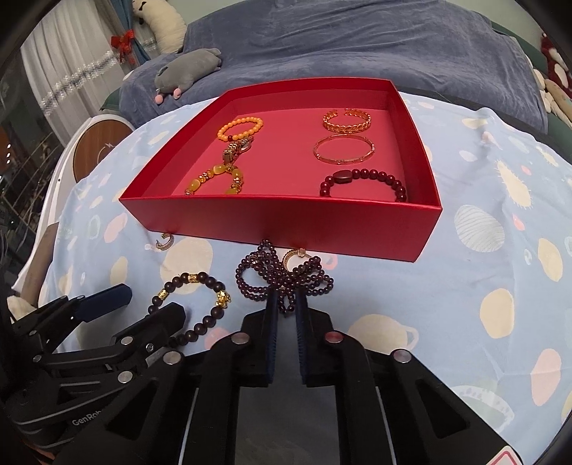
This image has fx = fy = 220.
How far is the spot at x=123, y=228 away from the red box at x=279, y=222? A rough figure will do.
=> 20 cm
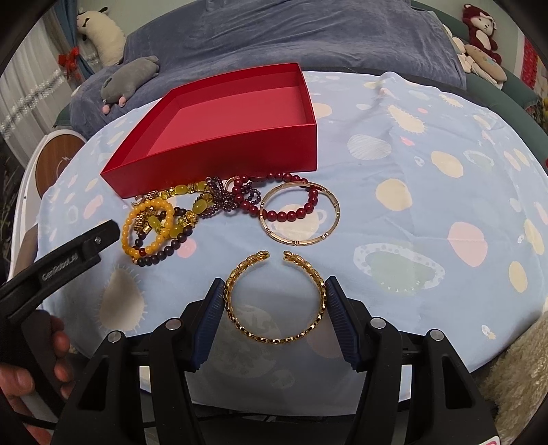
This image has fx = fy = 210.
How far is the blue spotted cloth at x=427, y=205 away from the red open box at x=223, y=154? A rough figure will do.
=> 18 cm
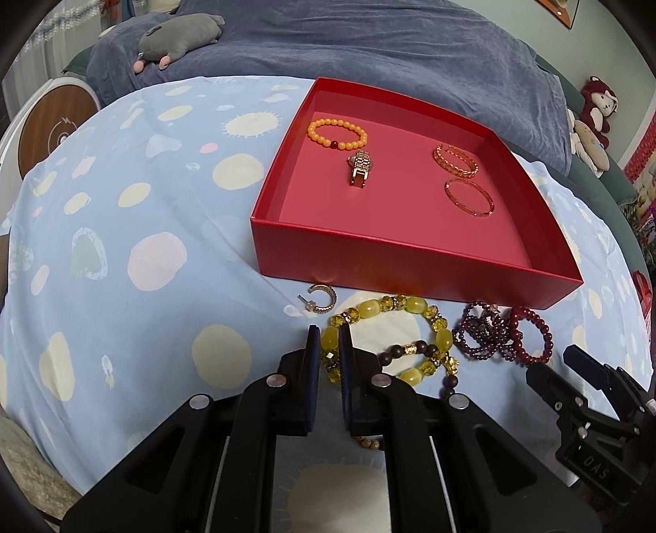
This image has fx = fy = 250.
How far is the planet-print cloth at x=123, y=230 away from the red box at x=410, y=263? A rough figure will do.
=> 20 cm
